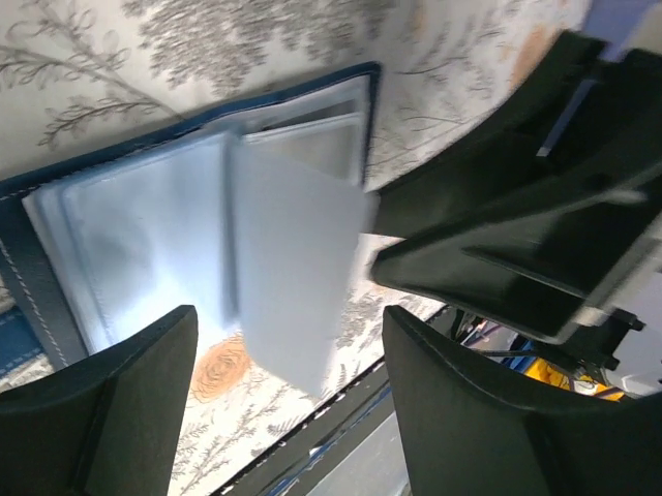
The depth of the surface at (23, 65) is 4.0 inches.
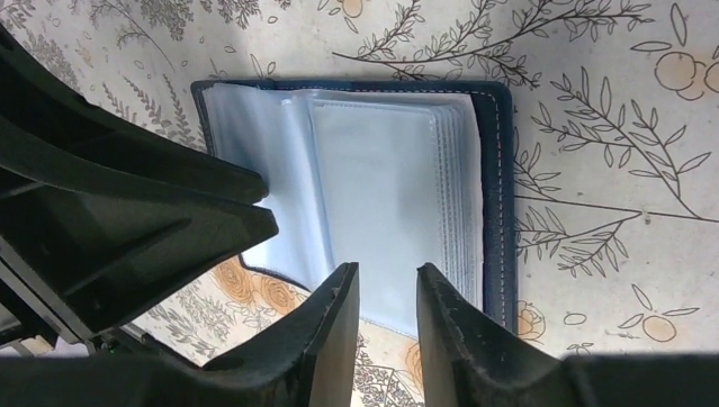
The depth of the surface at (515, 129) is 5.8 inches.
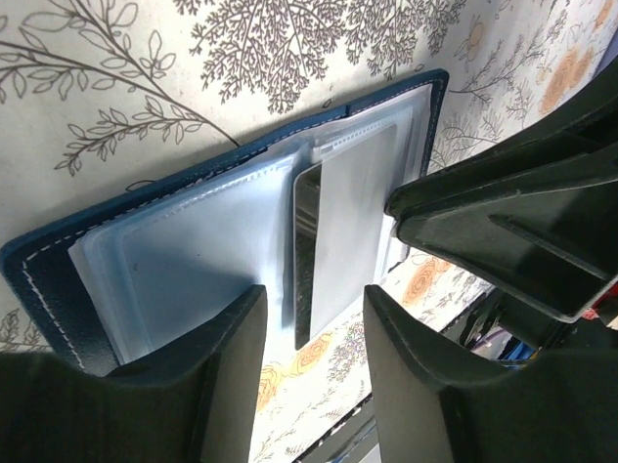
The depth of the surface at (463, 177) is 6.5 inches.
